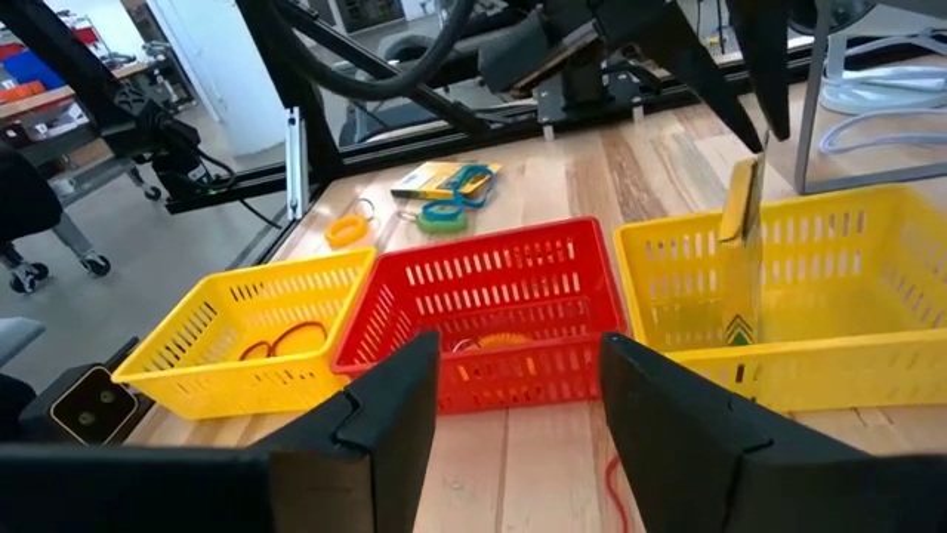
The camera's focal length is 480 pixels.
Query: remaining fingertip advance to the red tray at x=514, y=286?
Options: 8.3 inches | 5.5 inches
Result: 8.3 inches
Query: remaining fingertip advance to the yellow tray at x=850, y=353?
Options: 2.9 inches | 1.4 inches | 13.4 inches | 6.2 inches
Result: 2.9 inches
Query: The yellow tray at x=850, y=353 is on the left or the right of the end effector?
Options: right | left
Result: right
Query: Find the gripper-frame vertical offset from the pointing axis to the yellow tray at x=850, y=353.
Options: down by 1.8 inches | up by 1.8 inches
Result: down by 1.8 inches
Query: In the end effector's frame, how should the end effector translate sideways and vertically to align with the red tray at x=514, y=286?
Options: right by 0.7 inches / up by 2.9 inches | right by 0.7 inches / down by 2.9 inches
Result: right by 0.7 inches / down by 2.9 inches
